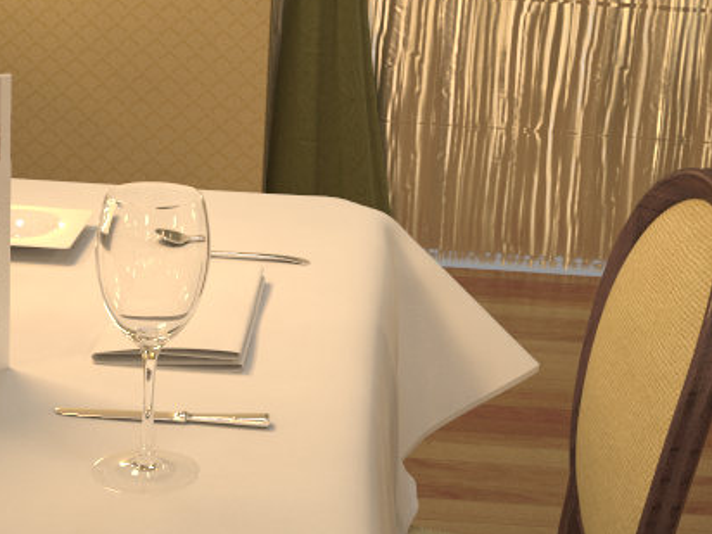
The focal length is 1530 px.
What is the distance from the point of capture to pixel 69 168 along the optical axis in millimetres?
4193

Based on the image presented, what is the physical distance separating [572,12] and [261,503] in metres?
3.23

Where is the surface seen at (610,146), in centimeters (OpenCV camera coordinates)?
(72, -34, 432)

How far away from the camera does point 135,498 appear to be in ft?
3.89

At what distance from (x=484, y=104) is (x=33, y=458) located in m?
3.18

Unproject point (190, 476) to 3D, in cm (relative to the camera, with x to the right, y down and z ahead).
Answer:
(-13, 16, 123)

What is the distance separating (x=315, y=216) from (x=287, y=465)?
0.76 meters

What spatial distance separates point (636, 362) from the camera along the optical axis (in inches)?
59.4

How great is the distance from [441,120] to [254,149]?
1.79 ft

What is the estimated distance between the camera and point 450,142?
4.33m

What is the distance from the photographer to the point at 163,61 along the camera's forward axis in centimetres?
410

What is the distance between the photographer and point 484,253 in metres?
4.42

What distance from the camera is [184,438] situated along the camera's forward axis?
4.26ft

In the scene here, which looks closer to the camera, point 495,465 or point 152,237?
point 152,237

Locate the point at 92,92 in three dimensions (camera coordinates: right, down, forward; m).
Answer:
(-0.71, -0.47, 4.13)

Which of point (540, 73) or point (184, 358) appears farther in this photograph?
point (540, 73)

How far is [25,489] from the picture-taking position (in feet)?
3.90

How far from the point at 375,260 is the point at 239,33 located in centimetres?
234

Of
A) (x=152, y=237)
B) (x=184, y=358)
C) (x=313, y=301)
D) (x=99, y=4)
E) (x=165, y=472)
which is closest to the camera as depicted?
(x=152, y=237)

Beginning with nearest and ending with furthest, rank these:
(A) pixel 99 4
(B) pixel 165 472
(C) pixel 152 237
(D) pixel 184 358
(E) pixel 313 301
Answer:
(C) pixel 152 237
(B) pixel 165 472
(D) pixel 184 358
(E) pixel 313 301
(A) pixel 99 4

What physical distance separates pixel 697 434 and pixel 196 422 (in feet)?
1.41

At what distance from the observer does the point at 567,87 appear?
428 cm
